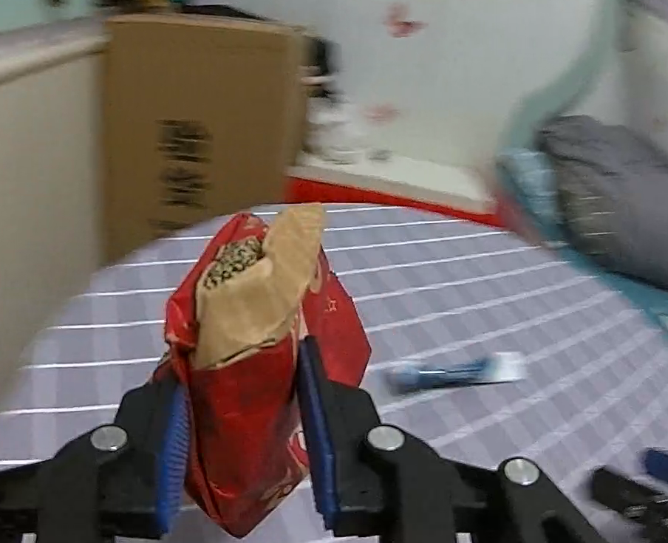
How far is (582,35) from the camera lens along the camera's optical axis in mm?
1387

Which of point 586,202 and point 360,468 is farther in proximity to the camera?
point 586,202

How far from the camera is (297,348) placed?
0.373 feet

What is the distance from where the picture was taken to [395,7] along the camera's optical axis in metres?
1.399

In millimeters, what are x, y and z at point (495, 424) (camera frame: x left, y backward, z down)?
(-107, -269, 98)

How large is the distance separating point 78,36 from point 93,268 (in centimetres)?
62.3

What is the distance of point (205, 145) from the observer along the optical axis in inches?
38.30

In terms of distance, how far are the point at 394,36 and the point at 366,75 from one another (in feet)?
0.594

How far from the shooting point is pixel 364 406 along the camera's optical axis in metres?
0.096

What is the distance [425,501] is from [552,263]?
18.53 inches

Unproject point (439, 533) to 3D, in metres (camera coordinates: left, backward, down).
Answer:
(-0.018, -0.059, 0.039)

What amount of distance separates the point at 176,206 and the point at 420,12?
42.83 inches

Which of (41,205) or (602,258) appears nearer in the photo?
(41,205)

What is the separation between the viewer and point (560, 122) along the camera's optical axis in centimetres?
148.2

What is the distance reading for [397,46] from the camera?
1475 millimetres

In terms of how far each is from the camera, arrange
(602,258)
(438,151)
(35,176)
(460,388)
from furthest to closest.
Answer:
(438,151), (602,258), (35,176), (460,388)

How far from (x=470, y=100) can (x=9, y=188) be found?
4.965 ft

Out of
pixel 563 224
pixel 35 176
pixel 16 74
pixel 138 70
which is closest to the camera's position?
pixel 16 74

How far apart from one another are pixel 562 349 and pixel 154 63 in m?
0.935

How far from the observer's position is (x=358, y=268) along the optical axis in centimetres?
38.5

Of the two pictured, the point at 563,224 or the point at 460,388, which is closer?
the point at 460,388

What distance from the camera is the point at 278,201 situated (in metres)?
1.057

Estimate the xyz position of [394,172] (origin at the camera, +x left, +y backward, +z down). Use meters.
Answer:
(-0.212, -1.523, -0.332)
